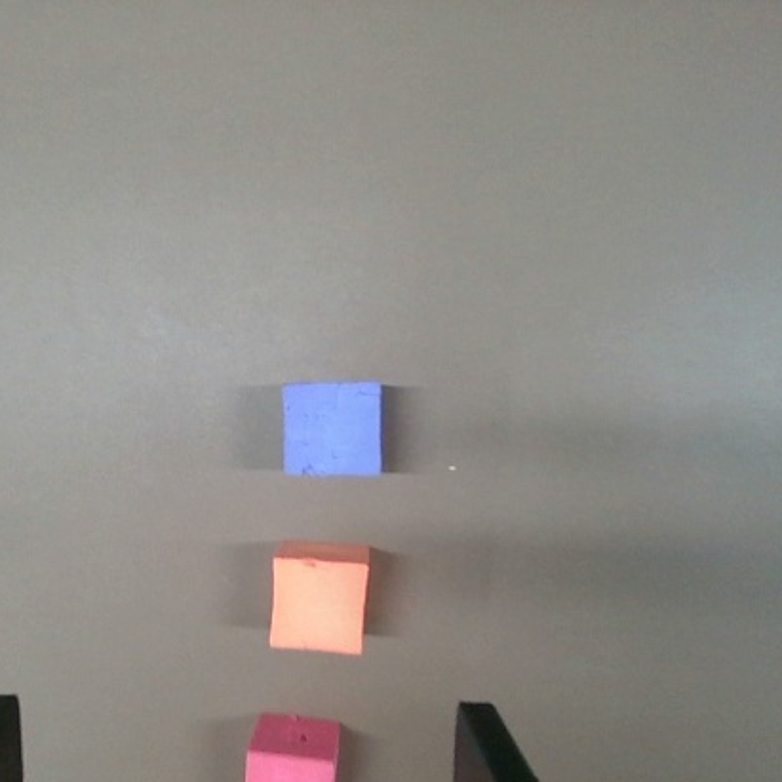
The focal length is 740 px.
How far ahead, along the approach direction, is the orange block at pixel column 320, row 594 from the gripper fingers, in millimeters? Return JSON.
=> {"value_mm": 312}
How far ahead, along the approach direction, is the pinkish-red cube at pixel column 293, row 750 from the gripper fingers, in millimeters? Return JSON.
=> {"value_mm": 327}
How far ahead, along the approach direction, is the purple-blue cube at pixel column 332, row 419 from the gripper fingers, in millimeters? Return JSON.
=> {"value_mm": 305}
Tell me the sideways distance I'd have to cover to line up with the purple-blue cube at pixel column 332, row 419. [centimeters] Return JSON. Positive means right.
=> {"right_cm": 3.9}
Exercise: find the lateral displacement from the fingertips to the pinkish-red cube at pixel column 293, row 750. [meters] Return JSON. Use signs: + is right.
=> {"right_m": 0.015}
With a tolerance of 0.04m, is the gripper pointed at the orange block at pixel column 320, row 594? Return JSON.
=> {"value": false}
